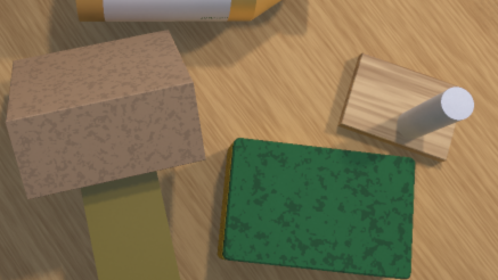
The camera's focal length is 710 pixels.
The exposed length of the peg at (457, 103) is 6.8 cm.
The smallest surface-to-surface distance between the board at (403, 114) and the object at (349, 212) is 1.2 cm.
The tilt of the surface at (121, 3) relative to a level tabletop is 62 degrees.
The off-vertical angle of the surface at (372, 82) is 90 degrees.
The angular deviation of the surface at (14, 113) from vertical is 37 degrees.
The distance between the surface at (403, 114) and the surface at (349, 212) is 7.5 cm.
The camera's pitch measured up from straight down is 12 degrees.
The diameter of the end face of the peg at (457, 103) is 1.8 cm.
